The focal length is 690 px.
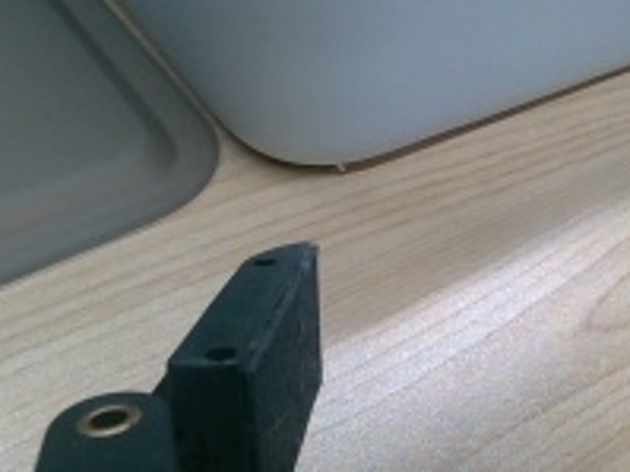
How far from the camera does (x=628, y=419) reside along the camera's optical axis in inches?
5.31

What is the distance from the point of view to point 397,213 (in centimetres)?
17.4

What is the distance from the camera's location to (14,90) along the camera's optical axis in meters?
0.196

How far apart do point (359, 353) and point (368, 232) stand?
0.115 ft

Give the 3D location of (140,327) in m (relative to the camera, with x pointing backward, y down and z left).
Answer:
(-0.148, 0.019, 0.035)

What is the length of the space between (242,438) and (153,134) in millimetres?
131

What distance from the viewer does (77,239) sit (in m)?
0.164

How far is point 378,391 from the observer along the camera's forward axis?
5.48 inches

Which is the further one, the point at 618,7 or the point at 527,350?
the point at 618,7

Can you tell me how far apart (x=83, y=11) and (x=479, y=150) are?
12.8 centimetres

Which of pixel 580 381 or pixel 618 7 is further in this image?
pixel 618 7

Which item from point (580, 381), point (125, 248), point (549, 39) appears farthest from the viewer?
point (549, 39)

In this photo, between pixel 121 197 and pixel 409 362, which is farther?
pixel 121 197

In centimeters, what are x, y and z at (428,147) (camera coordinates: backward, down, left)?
(-19.1, -2.5, -3.2)

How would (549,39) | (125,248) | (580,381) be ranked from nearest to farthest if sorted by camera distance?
(580,381) → (125,248) → (549,39)

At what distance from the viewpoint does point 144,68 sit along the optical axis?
0.206m

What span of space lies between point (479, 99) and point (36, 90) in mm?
119

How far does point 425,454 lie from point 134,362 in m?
0.060

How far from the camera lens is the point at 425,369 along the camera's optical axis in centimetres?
14.3

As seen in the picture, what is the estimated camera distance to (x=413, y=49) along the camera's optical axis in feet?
0.524

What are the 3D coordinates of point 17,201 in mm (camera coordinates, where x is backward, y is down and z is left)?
(-170, -8, 67)

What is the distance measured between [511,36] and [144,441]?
0.484 feet

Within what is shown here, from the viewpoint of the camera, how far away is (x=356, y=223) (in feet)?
0.561
